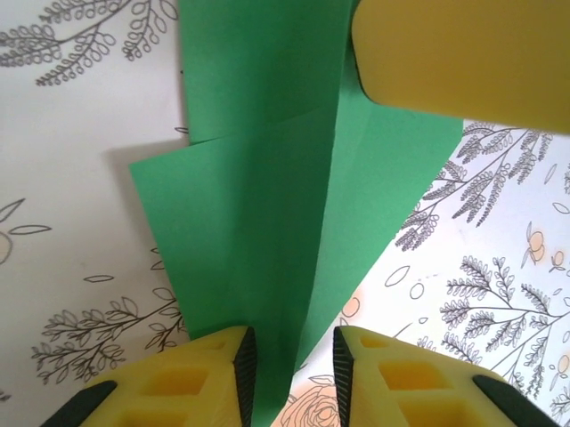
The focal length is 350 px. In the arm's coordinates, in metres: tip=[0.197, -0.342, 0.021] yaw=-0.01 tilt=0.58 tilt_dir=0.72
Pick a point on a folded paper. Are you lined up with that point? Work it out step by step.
Folded paper: at (268, 179)
Spot straight below the gripper: (290, 336)
Error right in the image ~ -0.005 m
Error up in the image ~ 0.044 m
Image right, in the arm's axes = (cos(yaw), sin(yaw)) = (cos(-0.01), sin(-0.01)) = (1.000, -0.010)
Image up, in the arm's axes = (-sin(yaw), cos(yaw)) = (0.010, 1.000)
Move = error right * image right + error up * image up = -0.005 * (1.000, -0.010) + 0.044 * (0.010, 1.000) = (-0.005, 0.044) m
Target = tip + move = (0.197, -0.342) + (-0.005, 0.044) = (0.192, -0.298) m
Distance to move = sqrt((-0.005)**2 + 0.044**2) = 0.044 m
Lined up (within 0.02 m)? 0.044 >= 0.02, so no
